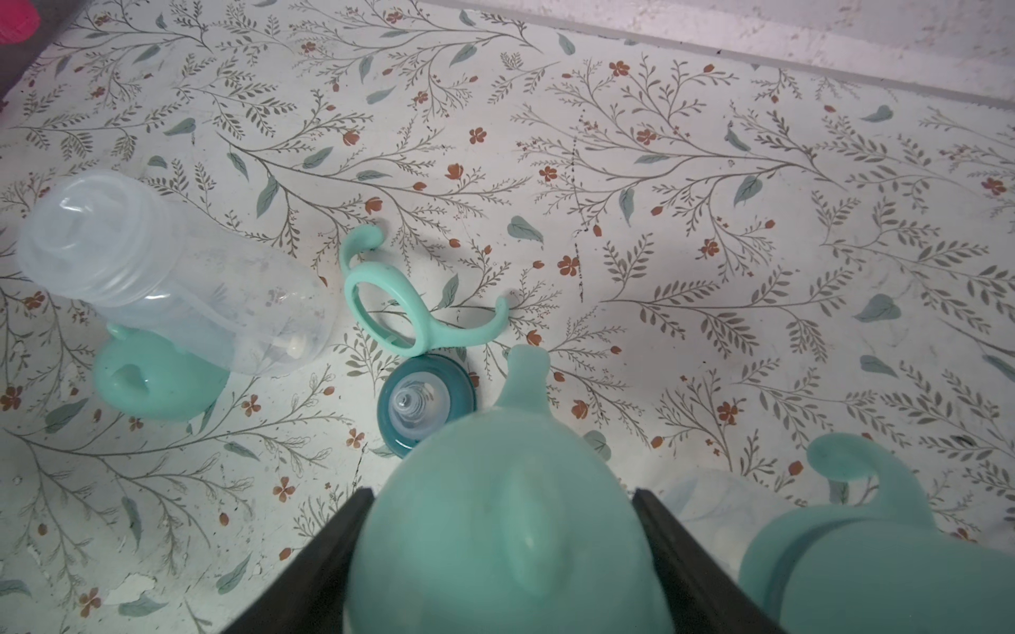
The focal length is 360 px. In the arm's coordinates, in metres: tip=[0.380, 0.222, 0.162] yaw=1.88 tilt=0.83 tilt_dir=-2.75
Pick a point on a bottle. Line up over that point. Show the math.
Bottle: pixel (121, 249)
Where the gripper would land: (505, 513)
Error right in the image ~ -0.157 m
Error up in the image ~ 0.084 m
Image right, in the arm's axes = (cos(yaw), sin(yaw)) = (cos(1.88), sin(1.88)) = (-0.304, 0.953)
Image up, in the arm's axes = (-sin(yaw), cos(yaw)) = (-0.953, -0.304)
Move = error right * image right + error up * image up = -0.157 * (-0.304, 0.953) + 0.084 * (-0.953, -0.304) = (-0.032, -0.175) m
Goal = tip + move = (0.380, 0.222) + (-0.032, -0.175) = (0.348, 0.047) m
Length of the move = sqrt((-0.032)**2 + (-0.175)**2) = 0.178 m
Lined up already (within 0.02 m)? 0.178 >= 0.02, so no
